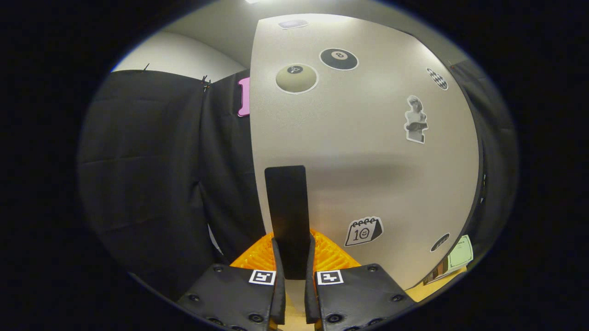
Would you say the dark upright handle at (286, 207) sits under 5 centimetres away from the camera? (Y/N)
N
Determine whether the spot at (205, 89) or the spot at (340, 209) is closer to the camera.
The spot at (340, 209)
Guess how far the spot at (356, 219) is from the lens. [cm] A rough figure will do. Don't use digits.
Fifteen centimetres
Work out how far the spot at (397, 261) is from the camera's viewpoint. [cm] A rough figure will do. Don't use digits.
Fourteen centimetres
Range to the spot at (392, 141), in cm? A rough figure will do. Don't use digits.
Thirteen centimetres
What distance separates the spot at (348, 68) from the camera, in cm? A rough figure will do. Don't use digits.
Thirteen centimetres
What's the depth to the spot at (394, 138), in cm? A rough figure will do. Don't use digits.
Thirteen centimetres
